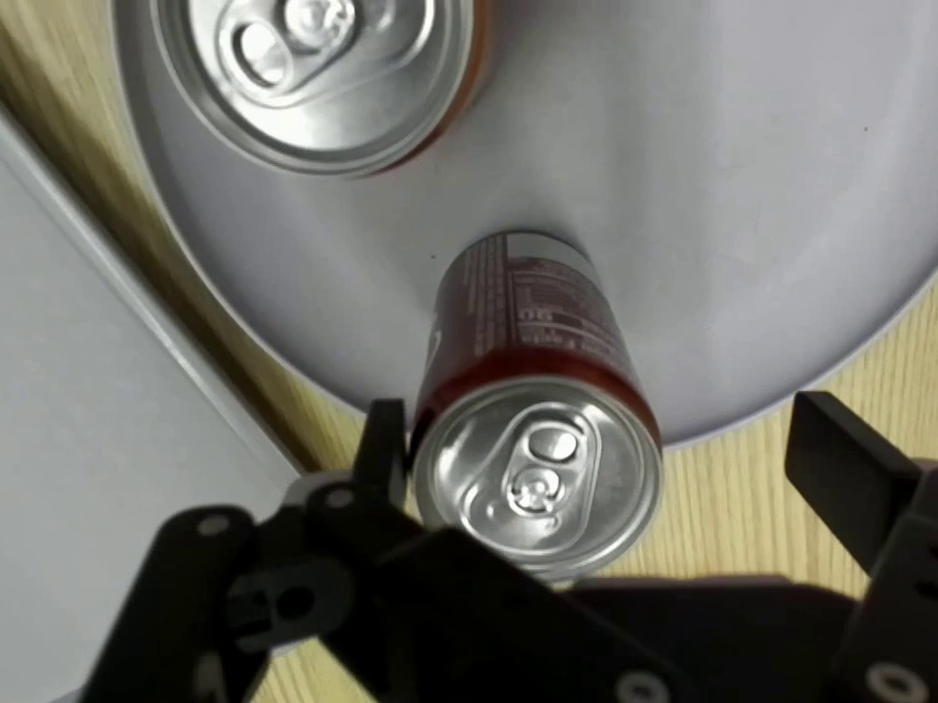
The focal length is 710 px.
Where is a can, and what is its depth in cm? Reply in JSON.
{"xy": [537, 440], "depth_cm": 14.9}
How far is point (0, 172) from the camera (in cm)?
23.6
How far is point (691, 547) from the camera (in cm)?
28.9
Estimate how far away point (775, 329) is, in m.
0.244
